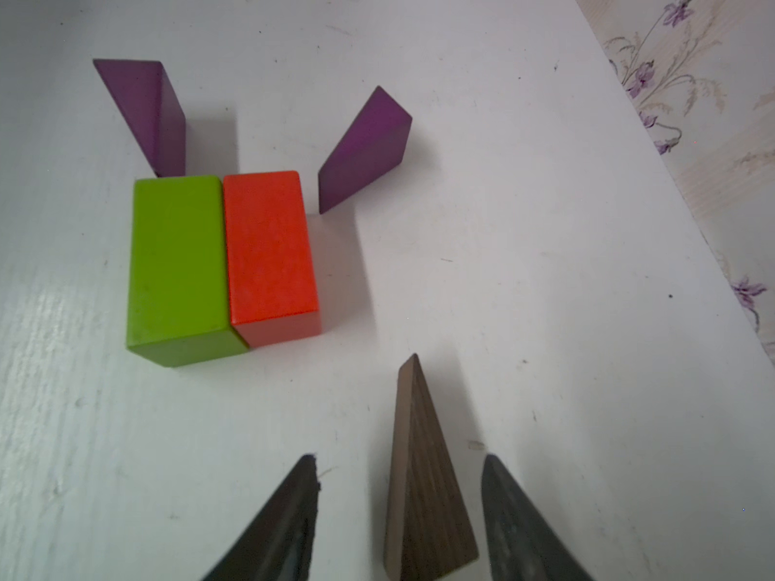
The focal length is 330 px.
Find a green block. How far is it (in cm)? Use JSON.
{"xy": [180, 329], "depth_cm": 10.5}
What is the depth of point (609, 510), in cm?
13.7
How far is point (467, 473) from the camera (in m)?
0.13
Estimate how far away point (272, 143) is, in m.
0.18
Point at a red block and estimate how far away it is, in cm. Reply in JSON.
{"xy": [271, 273], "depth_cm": 11.7}
